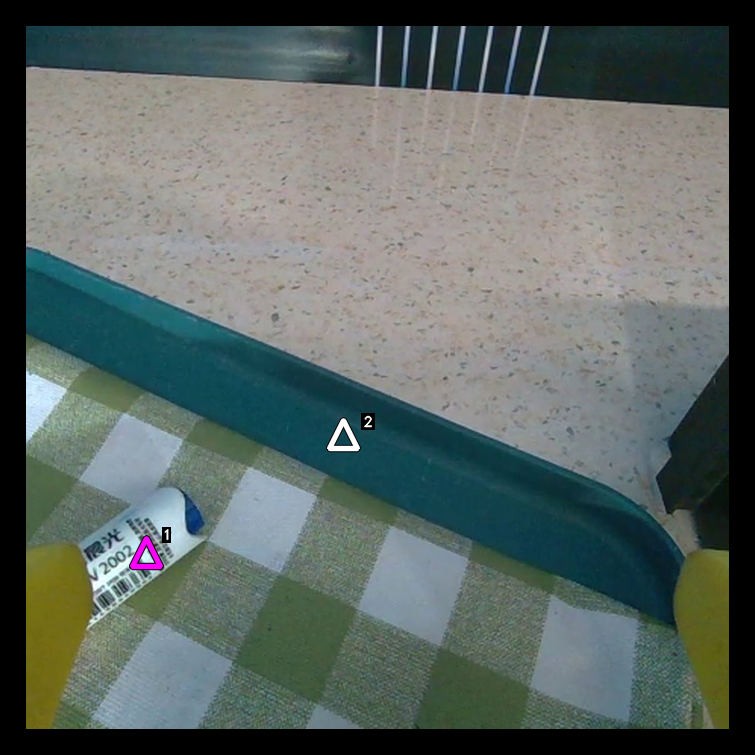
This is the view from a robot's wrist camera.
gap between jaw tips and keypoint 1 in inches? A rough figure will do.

3 in

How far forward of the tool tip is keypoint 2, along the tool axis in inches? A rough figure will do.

4 in

